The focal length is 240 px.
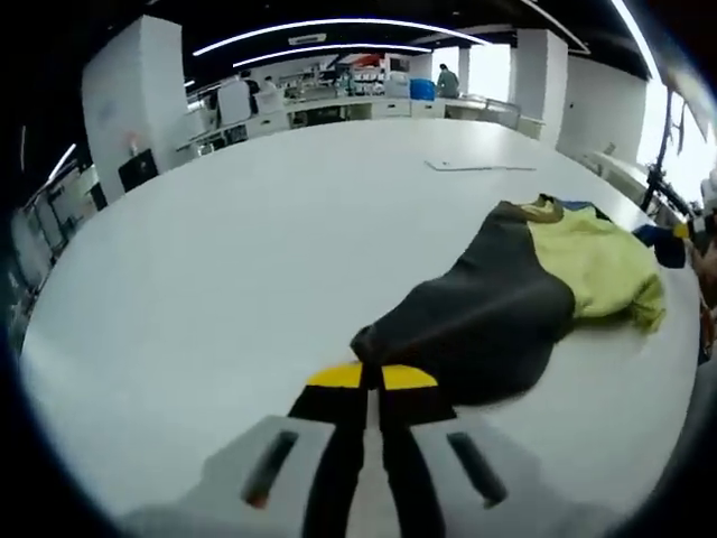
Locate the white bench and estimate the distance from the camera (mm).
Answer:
[258,269], 212 mm

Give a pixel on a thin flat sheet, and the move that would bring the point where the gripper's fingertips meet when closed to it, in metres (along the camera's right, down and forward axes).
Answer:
(476, 167), offset (0.212, -0.237, 0.273)

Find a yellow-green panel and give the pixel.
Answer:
(595, 263)

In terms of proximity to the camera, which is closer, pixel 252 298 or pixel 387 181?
pixel 252 298

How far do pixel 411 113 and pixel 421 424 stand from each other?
2.529 metres

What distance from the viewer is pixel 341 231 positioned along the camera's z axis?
25.0 centimetres

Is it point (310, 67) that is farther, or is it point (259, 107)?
point (310, 67)

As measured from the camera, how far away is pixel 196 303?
0.181 m

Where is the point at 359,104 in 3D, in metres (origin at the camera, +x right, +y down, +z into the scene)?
(-0.104, -1.708, 2.125)

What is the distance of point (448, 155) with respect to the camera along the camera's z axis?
0.450 metres

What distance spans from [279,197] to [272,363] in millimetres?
258

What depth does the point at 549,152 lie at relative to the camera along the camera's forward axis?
595 mm

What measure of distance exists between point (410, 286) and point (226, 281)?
172 millimetres

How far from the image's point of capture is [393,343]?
119mm

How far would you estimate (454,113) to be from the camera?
96.22 inches

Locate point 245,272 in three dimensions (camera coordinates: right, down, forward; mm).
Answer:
(-120, 9, 209)

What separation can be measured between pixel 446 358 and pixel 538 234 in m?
0.213

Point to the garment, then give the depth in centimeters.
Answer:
[504, 303], 13.9 centimeters

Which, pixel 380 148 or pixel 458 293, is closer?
pixel 458 293

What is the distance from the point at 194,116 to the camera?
56.53 inches

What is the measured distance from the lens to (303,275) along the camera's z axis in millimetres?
204
